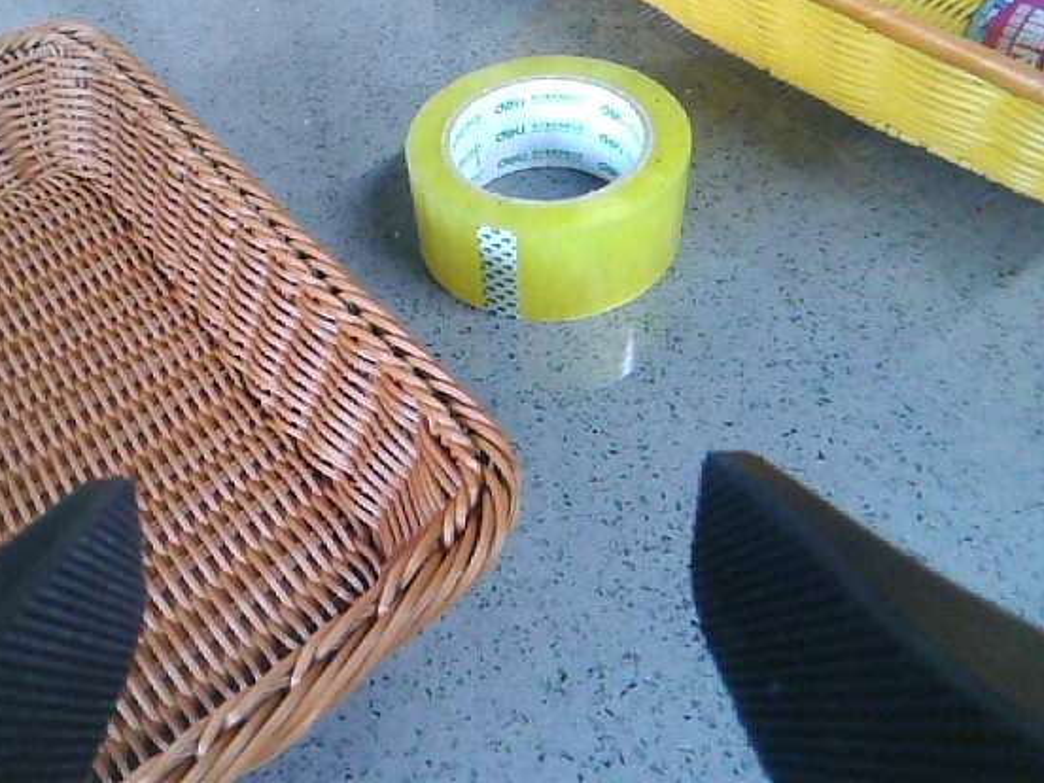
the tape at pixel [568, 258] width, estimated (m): 0.101
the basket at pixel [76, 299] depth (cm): 37.9
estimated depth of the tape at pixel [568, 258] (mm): 335
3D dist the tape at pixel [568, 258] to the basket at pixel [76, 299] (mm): 200
